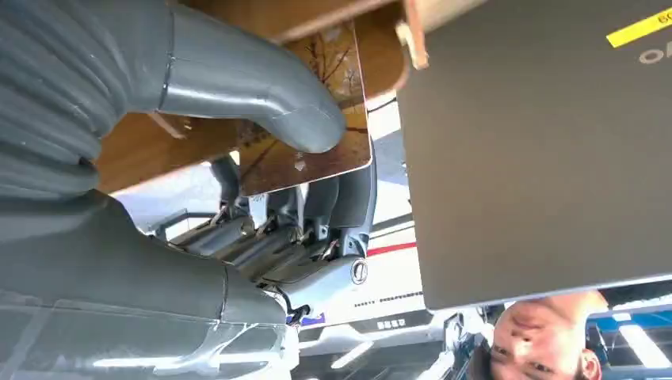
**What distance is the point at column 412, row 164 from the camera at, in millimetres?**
Somewhere near 256 mm.

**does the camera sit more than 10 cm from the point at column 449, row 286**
Yep

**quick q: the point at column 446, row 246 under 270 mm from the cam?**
Yep

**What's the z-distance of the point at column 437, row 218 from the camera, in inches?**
Approximately 8.9 in.

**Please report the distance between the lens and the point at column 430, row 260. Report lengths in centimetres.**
About 21.5 cm.

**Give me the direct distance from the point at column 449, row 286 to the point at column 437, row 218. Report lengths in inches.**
About 1.8 in, straight-line.

